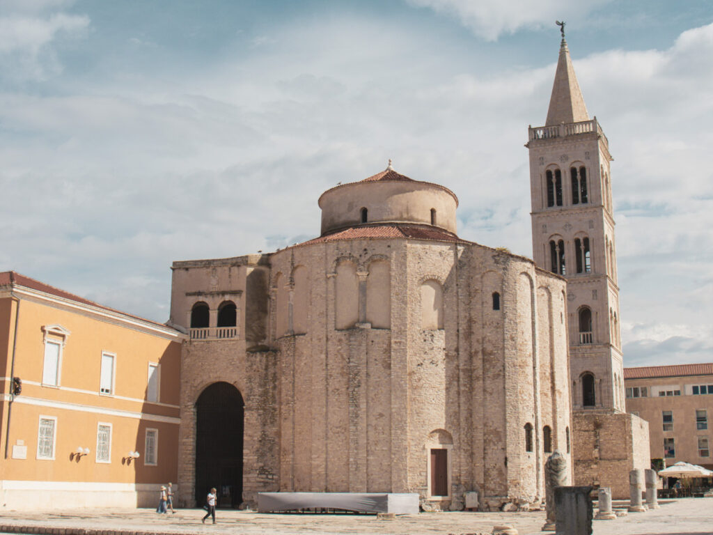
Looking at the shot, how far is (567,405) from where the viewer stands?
40656 millimetres

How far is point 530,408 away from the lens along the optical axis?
36531 millimetres

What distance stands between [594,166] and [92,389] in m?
40.2

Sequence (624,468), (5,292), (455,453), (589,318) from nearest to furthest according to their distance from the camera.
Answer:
1. (5,292)
2. (455,453)
3. (624,468)
4. (589,318)

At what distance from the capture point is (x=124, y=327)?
116 ft

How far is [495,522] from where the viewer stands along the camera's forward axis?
27875mm

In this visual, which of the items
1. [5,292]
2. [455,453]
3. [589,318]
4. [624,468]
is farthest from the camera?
[589,318]

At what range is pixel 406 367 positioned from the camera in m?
35.5

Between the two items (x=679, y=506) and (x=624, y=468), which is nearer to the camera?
(x=679, y=506)

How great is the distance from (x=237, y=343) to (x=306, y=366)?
407cm

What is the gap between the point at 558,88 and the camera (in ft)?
210

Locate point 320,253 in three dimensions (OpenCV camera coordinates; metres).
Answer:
(-1.57, -0.60, 37.69)

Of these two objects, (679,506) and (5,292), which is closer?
(5,292)

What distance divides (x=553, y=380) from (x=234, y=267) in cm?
1565

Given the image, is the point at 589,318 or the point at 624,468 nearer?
the point at 624,468

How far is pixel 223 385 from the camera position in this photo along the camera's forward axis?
3956cm

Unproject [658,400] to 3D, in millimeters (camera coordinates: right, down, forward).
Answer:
(25916, 11448, 73750)

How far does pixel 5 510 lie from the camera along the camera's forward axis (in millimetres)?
28094

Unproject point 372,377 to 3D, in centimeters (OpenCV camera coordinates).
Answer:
(68, 457, 3559)

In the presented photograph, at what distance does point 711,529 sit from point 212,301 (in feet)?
80.4

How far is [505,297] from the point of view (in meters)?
37.1

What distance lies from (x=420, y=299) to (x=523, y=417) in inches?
258

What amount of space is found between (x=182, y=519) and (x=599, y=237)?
129ft
